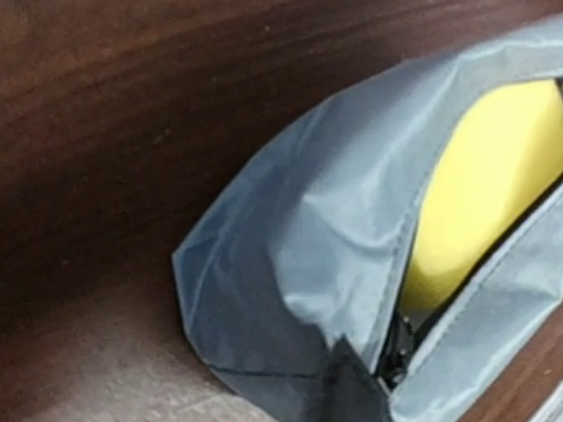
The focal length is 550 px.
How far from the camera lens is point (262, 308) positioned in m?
0.116

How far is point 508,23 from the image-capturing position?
32.2cm

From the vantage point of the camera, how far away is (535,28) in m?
0.167

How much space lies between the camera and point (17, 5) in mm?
164

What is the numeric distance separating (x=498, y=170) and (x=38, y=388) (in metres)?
0.159

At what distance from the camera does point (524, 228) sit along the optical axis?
156 mm

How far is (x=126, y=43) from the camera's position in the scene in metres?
0.185

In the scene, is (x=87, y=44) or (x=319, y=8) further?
(x=319, y=8)

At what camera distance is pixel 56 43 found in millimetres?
171

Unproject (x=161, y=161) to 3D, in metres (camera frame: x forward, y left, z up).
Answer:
(0.189, 0.042, 0.017)

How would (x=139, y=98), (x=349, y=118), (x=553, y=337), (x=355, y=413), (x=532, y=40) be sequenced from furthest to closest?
(x=553, y=337) → (x=139, y=98) → (x=532, y=40) → (x=349, y=118) → (x=355, y=413)

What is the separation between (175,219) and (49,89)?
62 mm

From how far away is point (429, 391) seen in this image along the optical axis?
0.123m

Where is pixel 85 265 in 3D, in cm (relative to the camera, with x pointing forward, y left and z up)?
(17.0, 6.3, -1.7)

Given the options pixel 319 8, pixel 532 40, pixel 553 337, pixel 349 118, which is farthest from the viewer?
pixel 553 337

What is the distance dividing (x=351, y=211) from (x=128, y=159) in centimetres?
9.3

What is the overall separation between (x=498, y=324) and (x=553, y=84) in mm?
91

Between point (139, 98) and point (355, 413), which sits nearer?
point (355, 413)

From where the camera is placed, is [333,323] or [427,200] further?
[427,200]

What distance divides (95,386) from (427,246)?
0.371 ft

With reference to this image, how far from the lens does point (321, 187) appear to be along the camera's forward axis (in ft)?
0.400

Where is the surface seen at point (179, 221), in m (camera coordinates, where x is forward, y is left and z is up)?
(0.190, 0.036, -0.004)

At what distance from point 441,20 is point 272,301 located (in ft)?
0.751
